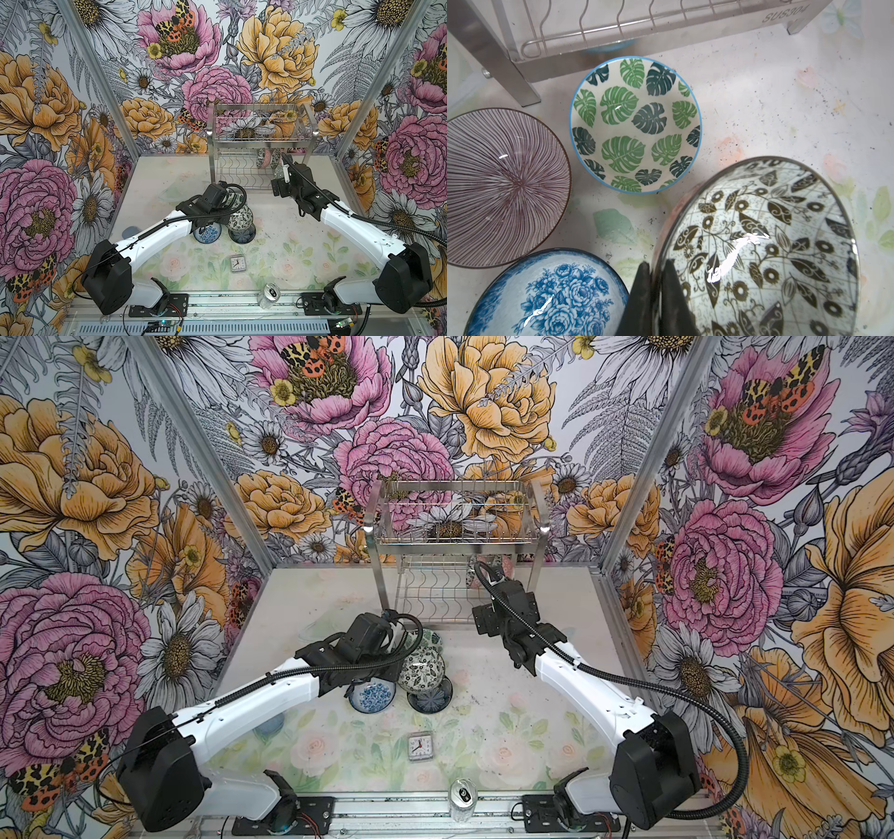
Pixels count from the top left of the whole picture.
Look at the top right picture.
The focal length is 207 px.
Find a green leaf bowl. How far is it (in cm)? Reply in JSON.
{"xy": [635, 124], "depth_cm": 23.7}
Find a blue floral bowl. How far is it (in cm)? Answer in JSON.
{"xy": [547, 301], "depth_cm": 19.0}
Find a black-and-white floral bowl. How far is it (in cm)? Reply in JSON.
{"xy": [762, 254], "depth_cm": 14.1}
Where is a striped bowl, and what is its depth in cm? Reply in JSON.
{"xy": [486, 187], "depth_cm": 19.3}
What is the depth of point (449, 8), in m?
0.115
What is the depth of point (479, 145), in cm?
18.1
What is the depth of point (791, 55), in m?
0.311
